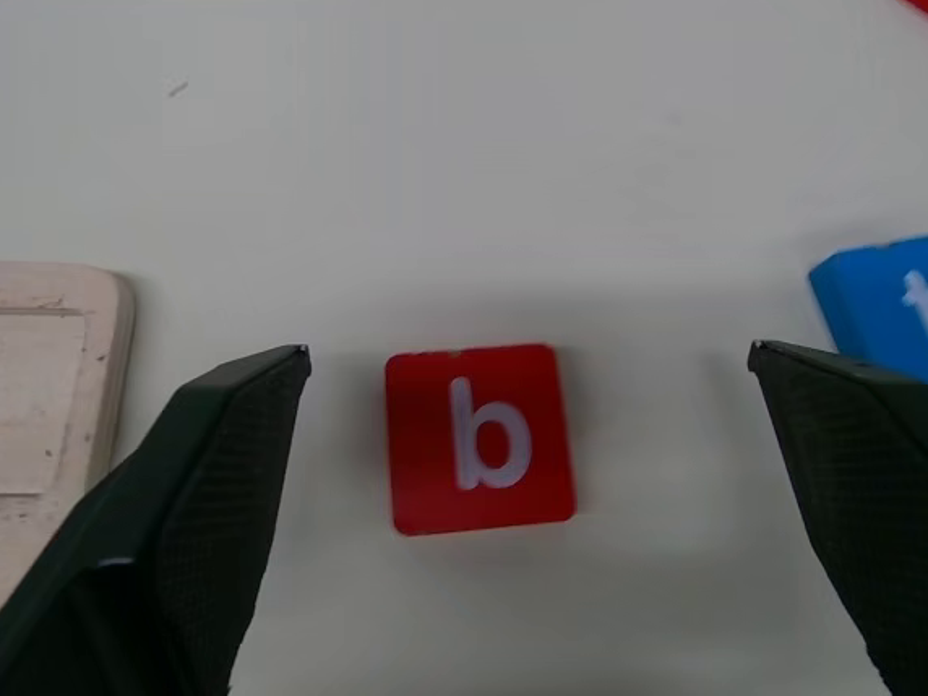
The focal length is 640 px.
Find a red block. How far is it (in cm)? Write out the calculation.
Position in the image: (479, 456)
Opposite edges: (469, 349), (486, 527)
Size in the image = √((486 - 469)² + (527 - 349)²) = 179 px
Physical size ≈ 3.1 cm
Depth = focal length · physical size / size in the image = 640 · 3.1 / 179 = 11.1 cm
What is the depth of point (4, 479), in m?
0.110
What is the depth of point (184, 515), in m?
0.061
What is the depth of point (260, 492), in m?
0.080
